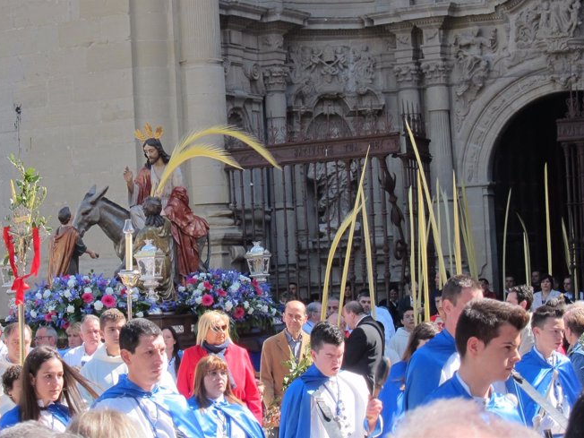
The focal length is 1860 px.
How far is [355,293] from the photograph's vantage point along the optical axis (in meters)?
24.2

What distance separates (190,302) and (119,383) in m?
9.42

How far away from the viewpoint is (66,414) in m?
8.37

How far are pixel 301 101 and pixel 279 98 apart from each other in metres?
0.78

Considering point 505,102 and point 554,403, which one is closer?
point 554,403

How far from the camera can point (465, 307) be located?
697 cm

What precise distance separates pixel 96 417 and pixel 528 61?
2441 centimetres

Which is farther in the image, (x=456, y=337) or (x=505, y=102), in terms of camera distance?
(x=505, y=102)

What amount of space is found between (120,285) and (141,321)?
9.81 meters

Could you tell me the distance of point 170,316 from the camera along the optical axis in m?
17.2

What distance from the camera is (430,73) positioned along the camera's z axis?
29679 millimetres

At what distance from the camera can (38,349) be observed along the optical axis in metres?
8.33

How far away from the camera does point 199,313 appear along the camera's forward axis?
57.9 feet

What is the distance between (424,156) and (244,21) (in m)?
6.72

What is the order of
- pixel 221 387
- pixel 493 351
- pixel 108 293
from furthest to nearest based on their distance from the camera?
pixel 108 293
pixel 221 387
pixel 493 351

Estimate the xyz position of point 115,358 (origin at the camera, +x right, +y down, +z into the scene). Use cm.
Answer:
(-106, 84, 1111)

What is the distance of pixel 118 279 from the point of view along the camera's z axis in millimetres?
18159

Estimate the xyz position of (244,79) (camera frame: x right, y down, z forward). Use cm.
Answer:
(-75, -218, 2900)

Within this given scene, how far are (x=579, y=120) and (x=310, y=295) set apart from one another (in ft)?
16.6

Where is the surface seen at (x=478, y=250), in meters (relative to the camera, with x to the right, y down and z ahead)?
(2.93, 0.49, 29.14)

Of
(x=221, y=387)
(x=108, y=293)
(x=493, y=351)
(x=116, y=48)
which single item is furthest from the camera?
(x=116, y=48)

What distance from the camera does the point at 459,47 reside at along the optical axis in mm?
29590

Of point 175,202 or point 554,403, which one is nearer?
point 554,403
